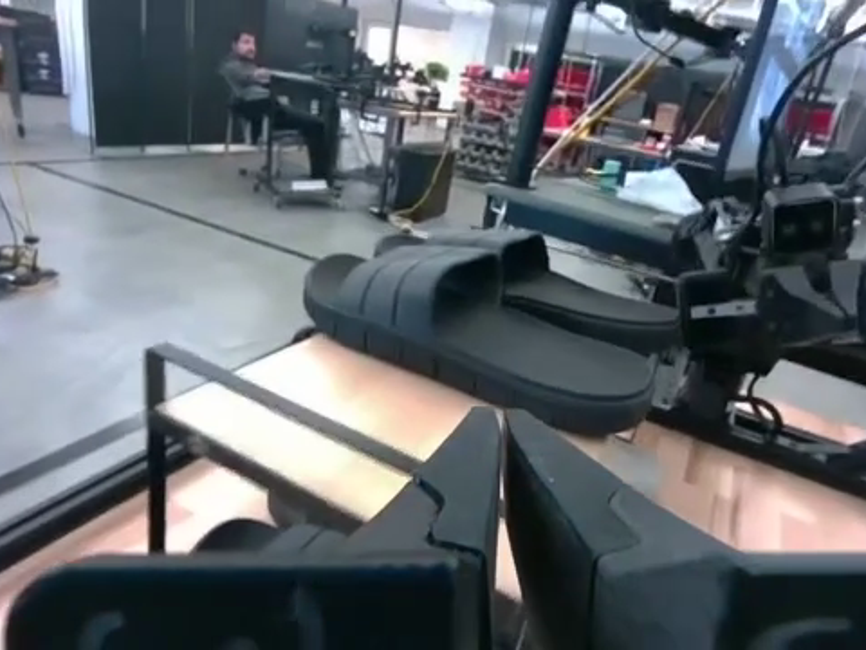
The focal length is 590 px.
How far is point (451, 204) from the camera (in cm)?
445.8
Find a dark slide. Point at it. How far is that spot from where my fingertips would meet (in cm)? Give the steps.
Where the fingertips would meet: at (501, 433), depth: about 11.0 cm
Dark slide: at (408, 306), depth: about 35.7 cm
Forward = object depth - fingertip depth = 35.7 - 11.0 = 24.7 cm
Right of the fingertips: about -3.3 cm
Down from the fingertips: about -3.4 cm
Straight-line distance = sqrt(forward^2 + right^2 + down^2) = sqrt(24.7^2 + (-3.3)^2 + (-3.4)^2) = 25.2 cm
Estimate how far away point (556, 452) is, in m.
0.084
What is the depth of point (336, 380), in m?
0.352
